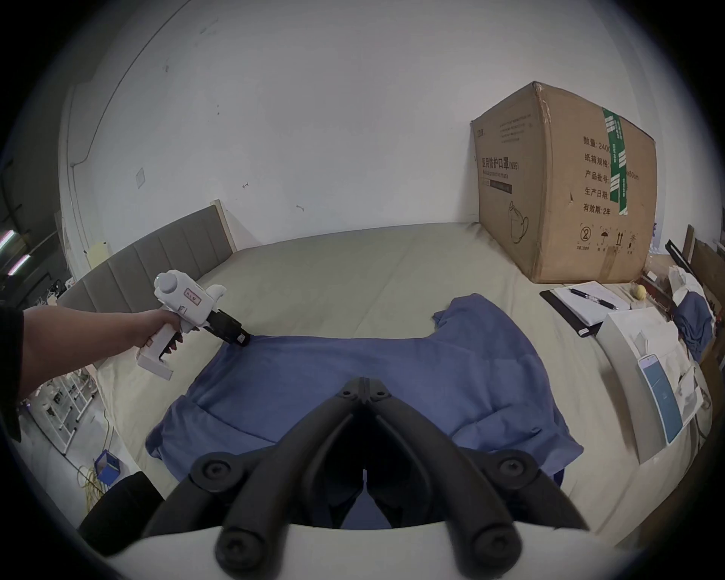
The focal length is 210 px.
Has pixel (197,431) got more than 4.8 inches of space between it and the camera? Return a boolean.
True

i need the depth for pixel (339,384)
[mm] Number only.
312

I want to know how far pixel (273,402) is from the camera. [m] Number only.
0.293

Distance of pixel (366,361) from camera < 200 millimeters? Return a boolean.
False

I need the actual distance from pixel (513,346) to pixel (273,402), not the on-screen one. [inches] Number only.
15.4

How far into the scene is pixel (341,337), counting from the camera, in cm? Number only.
40.5

